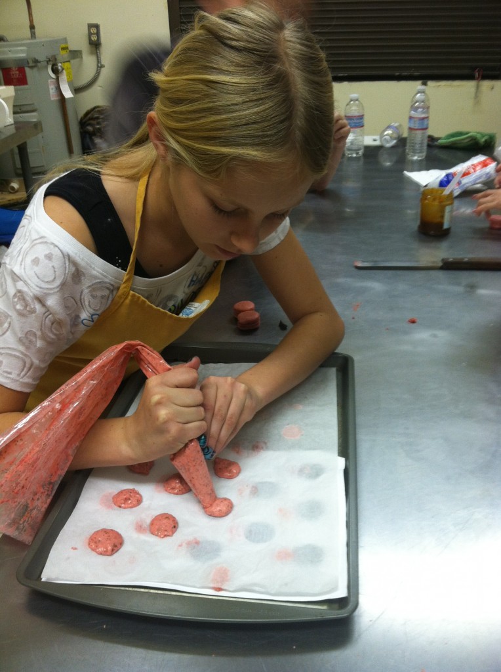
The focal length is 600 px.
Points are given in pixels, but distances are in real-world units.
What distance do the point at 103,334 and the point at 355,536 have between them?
0.58 meters

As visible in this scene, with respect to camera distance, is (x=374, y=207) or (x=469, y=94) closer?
(x=374, y=207)

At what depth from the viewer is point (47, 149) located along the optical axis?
11.6ft

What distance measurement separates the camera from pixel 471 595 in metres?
0.64

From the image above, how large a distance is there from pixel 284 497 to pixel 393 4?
316 cm

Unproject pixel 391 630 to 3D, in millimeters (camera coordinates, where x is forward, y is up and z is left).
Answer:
(603, -296, -142)

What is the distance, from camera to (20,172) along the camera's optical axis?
142 inches

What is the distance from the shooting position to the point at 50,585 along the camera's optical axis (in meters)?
0.64

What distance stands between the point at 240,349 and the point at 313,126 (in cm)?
42

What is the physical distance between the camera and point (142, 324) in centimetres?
106

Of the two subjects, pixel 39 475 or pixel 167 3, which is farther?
pixel 167 3

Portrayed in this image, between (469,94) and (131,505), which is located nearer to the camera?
(131,505)

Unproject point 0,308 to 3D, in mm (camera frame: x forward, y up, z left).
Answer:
(854, 39, 356)

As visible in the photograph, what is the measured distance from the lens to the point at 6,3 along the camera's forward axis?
3512 mm

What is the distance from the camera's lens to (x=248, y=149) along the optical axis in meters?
0.76

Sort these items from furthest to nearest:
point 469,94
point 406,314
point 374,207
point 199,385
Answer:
point 469,94, point 374,207, point 406,314, point 199,385

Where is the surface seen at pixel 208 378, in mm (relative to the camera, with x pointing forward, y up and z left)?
(868, -62, 60)

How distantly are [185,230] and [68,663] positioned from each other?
2.28 feet

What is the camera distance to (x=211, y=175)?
0.79 metres

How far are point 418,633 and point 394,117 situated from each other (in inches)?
128

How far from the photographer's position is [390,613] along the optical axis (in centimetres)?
62

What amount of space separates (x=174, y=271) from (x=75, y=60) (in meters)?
3.13

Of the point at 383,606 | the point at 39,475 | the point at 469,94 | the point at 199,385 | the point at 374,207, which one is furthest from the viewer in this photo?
the point at 469,94
